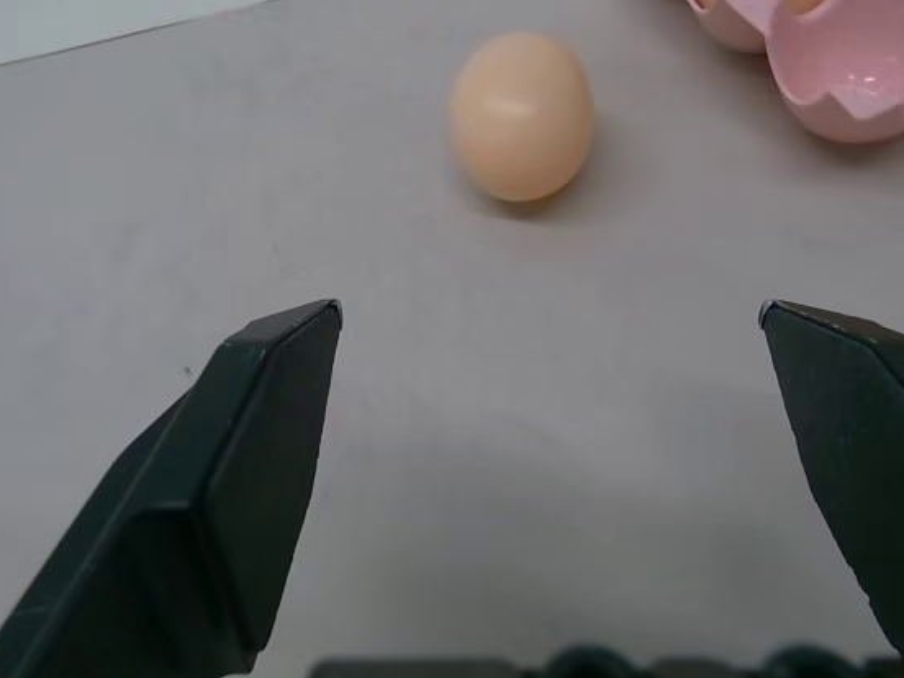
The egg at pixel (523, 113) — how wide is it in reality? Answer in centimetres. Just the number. 3.6
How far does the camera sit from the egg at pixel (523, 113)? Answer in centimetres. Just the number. 15.5
